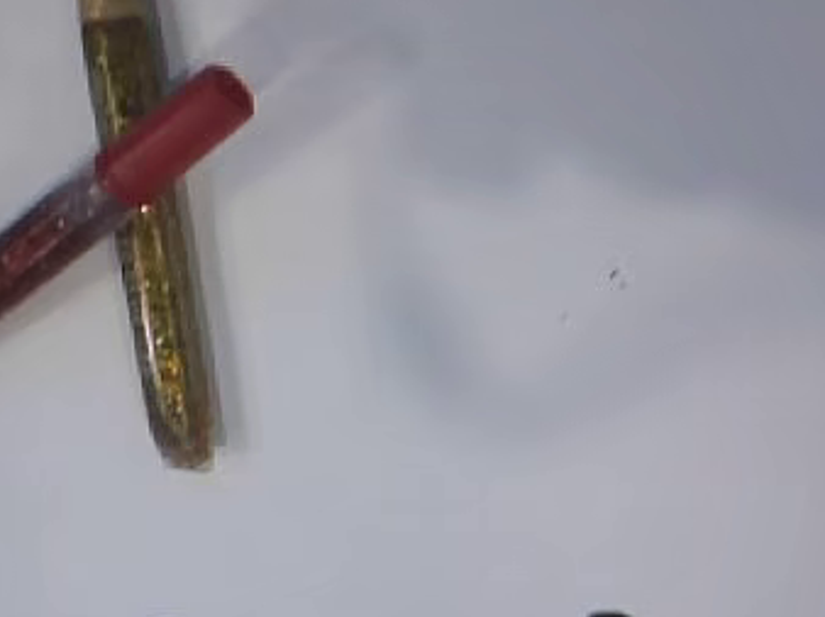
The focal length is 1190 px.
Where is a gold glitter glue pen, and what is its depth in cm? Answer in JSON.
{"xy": [123, 49], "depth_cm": 24.6}
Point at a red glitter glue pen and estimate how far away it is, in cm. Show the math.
Pixel: (211, 106)
Opposite edges: (25, 212), (68, 265)
Size in pixels = √((68 − 25)² + (265 − 212)²) = 68 px
True size ≈ 1.4 cm
Distance = focal length × true size / size in pixels = 1190 × 1.4 / 68 = 24.5 cm
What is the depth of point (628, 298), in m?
0.24
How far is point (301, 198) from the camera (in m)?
0.26
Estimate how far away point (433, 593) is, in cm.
26.7
